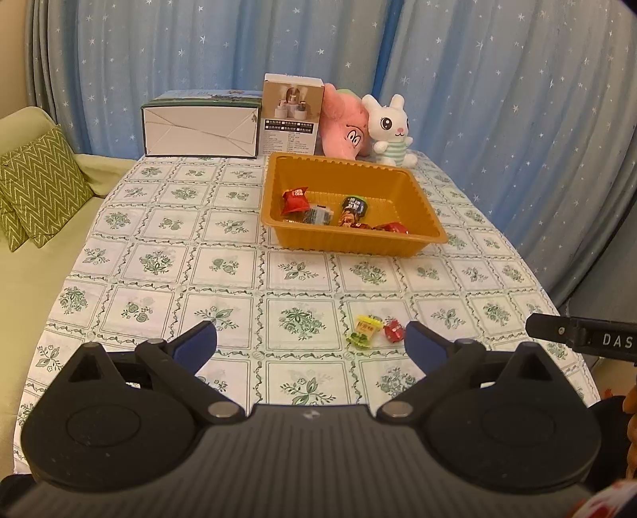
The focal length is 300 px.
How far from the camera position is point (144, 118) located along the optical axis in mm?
529

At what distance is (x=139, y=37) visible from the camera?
2.342ft

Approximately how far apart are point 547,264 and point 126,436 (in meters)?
1.433

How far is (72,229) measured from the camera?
0.825m

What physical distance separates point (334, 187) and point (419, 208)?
0.163 m

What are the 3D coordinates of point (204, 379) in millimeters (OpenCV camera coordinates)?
(-106, 127, 263)

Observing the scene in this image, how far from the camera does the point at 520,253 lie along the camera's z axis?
109.2 centimetres

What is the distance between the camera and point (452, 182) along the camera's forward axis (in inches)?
27.76

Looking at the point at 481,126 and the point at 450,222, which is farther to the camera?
the point at 481,126

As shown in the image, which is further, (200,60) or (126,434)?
(200,60)

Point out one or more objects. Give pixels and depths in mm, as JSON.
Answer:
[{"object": "tablecloth", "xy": [159, 259], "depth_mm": 372}]

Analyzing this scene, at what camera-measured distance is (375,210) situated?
1.746ft

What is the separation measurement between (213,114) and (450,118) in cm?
72.6

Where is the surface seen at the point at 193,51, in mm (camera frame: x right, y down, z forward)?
(-380, -646, 743)

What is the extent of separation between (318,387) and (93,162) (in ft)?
3.919

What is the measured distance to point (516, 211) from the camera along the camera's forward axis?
98.7 centimetres

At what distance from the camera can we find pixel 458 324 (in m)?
0.361

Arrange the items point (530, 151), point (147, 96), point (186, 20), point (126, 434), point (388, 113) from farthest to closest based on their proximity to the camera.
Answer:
point (147, 96)
point (530, 151)
point (186, 20)
point (388, 113)
point (126, 434)
